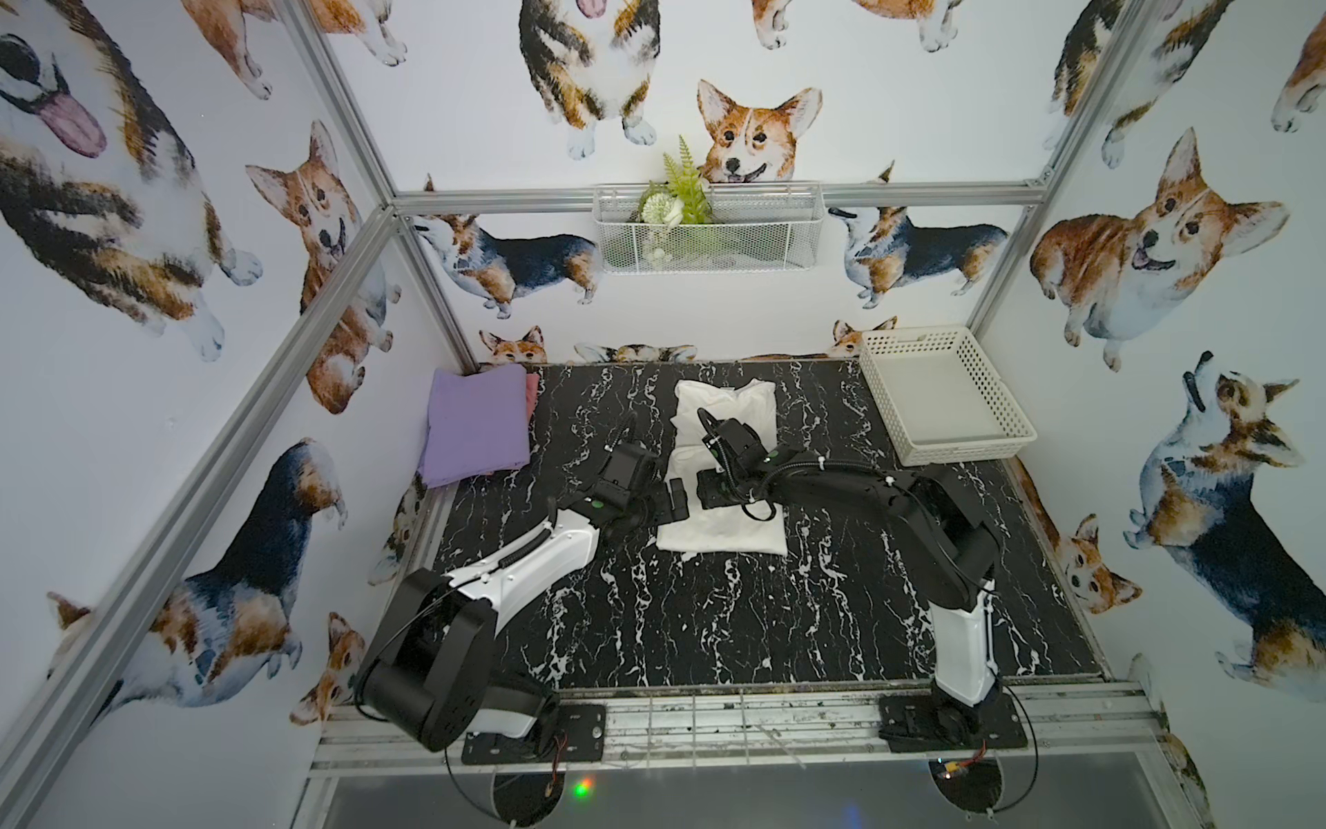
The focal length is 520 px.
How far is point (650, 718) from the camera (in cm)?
77.0
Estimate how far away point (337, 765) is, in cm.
73.3
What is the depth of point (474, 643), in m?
0.425
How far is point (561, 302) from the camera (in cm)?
114.2
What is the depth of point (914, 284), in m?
1.124
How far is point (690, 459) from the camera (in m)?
1.012
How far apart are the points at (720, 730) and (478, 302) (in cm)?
95.2
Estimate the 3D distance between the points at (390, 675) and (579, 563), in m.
0.208
